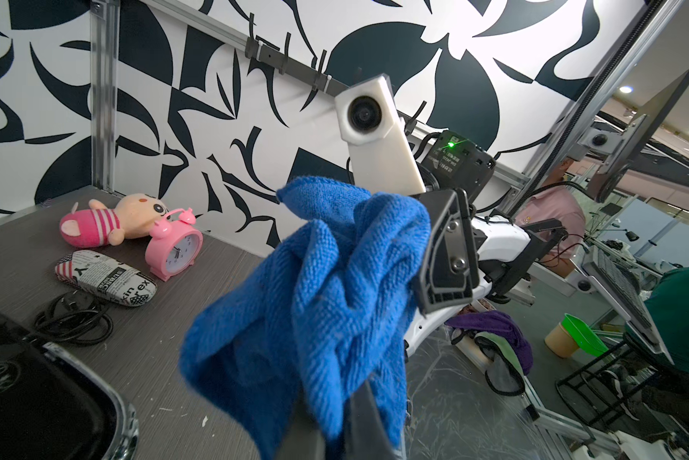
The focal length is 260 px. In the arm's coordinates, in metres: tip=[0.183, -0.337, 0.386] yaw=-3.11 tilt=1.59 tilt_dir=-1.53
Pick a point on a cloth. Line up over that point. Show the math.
Cloth: at (312, 303)
Where the gripper would land: (329, 366)
Error right in the picture ≈ -0.017 m
Error up in the picture ≈ -0.010 m (measured parallel to the ground, though from here the point appears above the landing spot)
Picture right, in the arm's axes = (cos(yaw), sin(yaw)) = (cos(-3.11), sin(-3.11)) = (-1.000, -0.032)
Picture up, in the arm's axes = (-sin(yaw), cos(yaw)) = (0.032, -1.000)
Move = error right × picture right + error up × picture up = -0.017 × (-1.000, -0.032) + (-0.010) × (0.032, -1.000) = (0.017, 0.011) m
Goal = tip + move = (0.183, -0.337) + (0.017, 0.011) = (0.200, -0.326) m
Distance to move = √(0.017² + 0.011²) = 0.02025 m
Lined up already (within 0.02 m)? 0.02025 ≥ 0.02, so no
